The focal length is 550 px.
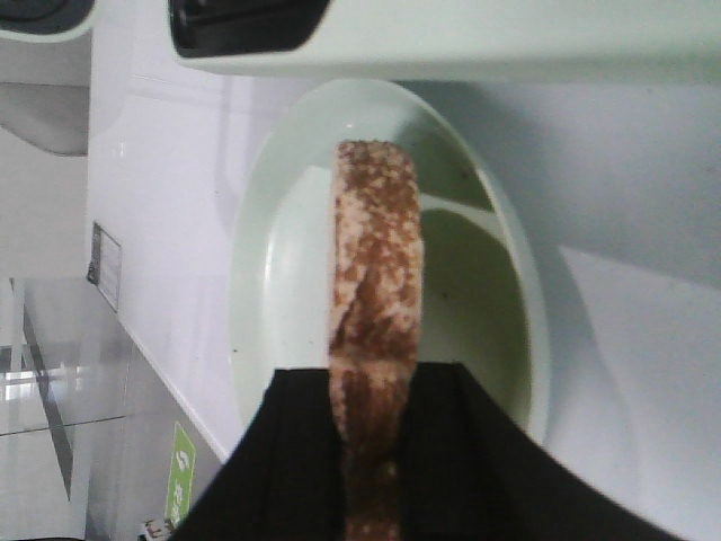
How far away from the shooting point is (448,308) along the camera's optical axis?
7.16 inches

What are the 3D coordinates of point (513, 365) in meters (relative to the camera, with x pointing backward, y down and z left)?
(-0.160, 0.031, -0.045)

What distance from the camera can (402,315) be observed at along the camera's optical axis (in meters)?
0.093

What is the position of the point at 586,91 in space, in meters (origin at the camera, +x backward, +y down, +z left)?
(-0.146, -0.043, -0.060)

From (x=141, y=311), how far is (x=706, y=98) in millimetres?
460

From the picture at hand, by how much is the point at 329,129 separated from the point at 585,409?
0.451ft

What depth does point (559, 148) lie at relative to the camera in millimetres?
153

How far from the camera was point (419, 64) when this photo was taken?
0.117m

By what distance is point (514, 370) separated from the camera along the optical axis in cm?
15.9

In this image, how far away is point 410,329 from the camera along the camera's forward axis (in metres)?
0.093

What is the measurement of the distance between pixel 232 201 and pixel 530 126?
0.217 m

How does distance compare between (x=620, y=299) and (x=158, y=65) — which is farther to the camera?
(x=158, y=65)

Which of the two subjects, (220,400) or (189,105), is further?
(189,105)

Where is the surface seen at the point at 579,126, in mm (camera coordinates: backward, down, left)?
(-148, -35, -59)

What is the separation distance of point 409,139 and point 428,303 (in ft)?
0.188

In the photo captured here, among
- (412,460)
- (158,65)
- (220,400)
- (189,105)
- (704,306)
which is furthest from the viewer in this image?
(158,65)

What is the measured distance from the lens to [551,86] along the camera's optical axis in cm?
15.4

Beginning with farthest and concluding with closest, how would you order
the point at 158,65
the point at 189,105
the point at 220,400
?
1. the point at 158,65
2. the point at 189,105
3. the point at 220,400

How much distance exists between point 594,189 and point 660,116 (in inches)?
0.90

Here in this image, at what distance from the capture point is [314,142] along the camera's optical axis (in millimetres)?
233

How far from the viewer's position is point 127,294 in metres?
0.525

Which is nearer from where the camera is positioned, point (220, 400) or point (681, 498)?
point (681, 498)

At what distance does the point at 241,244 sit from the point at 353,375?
19.3 cm
